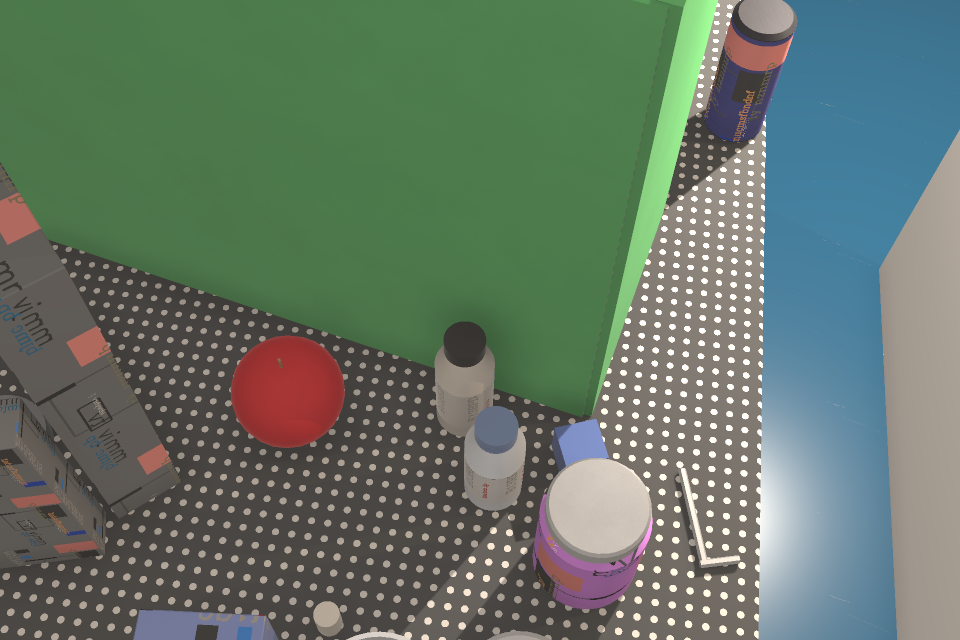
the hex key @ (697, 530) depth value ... 82.5 cm
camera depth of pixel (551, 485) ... 73.1 cm
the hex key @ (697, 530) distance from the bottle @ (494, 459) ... 17.1 cm
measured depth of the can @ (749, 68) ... 93.7 cm
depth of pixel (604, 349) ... 78.6 cm
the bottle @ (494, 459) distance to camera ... 76.8 cm
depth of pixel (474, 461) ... 77.7 cm
